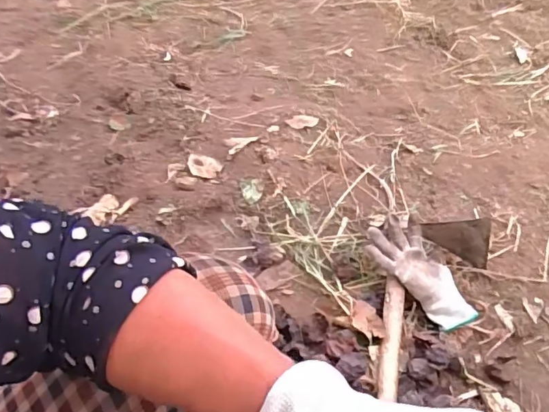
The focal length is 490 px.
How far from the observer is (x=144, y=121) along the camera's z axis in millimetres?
1182

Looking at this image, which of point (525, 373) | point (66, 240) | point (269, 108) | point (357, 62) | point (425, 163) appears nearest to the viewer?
point (66, 240)

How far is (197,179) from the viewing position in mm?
1039

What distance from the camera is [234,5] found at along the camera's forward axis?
5.640 feet

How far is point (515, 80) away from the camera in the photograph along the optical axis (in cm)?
135.6

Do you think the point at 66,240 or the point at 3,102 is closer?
the point at 66,240

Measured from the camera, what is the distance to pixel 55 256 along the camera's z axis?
286mm

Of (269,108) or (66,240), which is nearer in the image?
(66,240)

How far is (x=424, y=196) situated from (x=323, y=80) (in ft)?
1.682

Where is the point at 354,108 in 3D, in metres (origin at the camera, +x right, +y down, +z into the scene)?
(0.207, -0.253, 1.258)

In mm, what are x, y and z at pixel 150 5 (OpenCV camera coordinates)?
(-412, -670, 1657)

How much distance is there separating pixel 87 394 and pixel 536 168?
40.79 inches

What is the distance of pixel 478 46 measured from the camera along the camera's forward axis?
146.7 cm

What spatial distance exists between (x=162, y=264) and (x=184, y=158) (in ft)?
2.630

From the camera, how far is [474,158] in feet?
3.633

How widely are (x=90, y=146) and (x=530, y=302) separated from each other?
37.85 inches

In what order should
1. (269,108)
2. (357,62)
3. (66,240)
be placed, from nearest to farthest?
1. (66,240)
2. (269,108)
3. (357,62)

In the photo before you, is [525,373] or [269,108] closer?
[525,373]

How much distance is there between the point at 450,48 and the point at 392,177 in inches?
25.26

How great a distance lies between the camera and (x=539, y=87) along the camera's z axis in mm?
1327

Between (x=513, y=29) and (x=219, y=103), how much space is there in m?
1.032

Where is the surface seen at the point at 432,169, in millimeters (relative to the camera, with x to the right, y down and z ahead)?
(353, -81, 1078)

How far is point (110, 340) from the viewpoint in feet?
0.918
